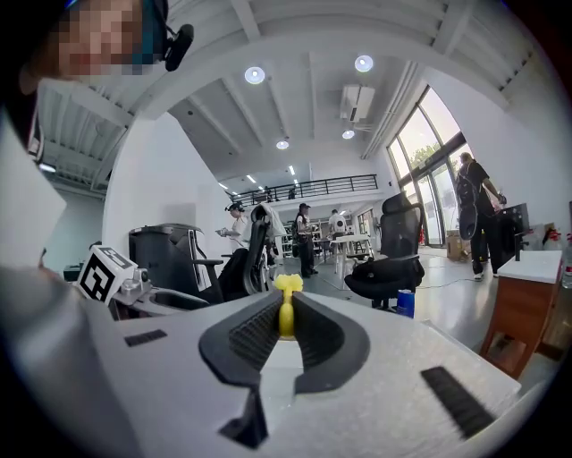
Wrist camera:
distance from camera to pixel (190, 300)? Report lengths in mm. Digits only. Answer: 171
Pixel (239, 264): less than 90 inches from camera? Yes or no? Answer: Yes
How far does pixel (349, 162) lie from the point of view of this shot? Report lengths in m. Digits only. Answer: 5.968
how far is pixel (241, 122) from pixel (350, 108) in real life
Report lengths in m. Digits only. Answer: 4.273
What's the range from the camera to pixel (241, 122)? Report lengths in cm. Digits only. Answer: 469.4
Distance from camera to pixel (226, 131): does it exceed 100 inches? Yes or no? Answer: Yes
